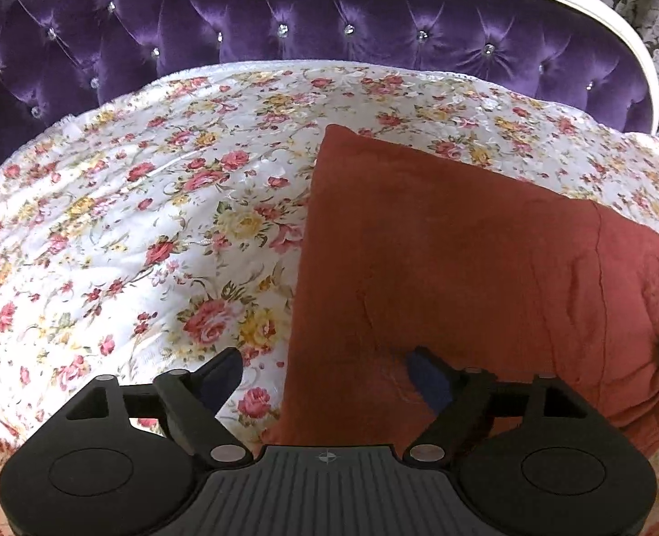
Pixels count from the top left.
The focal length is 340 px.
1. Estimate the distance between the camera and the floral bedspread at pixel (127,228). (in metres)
I'd say 0.209 m.
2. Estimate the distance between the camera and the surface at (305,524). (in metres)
I'd say 0.042 m.
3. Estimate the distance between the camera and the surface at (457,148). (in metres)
I'd say 0.271 m.
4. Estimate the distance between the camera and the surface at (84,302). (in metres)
I'd say 0.175 m.
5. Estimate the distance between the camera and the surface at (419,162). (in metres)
I'd say 0.218 m.
